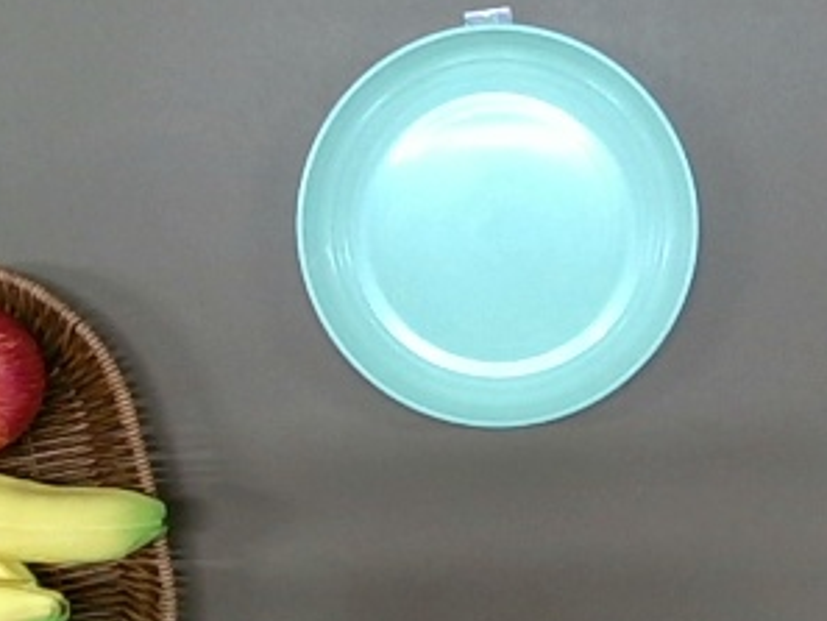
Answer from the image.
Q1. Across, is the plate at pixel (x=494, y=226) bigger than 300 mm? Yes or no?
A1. no

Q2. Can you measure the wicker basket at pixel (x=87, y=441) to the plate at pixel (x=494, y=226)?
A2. 237 mm

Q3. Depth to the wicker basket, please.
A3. 558 mm

